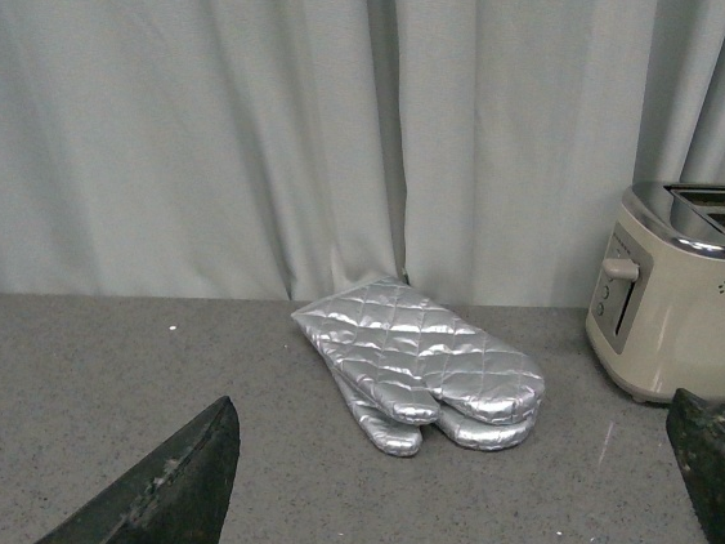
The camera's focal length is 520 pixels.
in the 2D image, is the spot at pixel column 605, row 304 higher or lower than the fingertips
Higher.
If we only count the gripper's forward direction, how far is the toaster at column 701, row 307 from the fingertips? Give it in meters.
0.308 meters.
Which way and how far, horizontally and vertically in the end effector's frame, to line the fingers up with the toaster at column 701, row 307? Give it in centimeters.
25.4 centimeters to the right, 15.0 centimeters down.
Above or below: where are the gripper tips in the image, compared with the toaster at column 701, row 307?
Below.
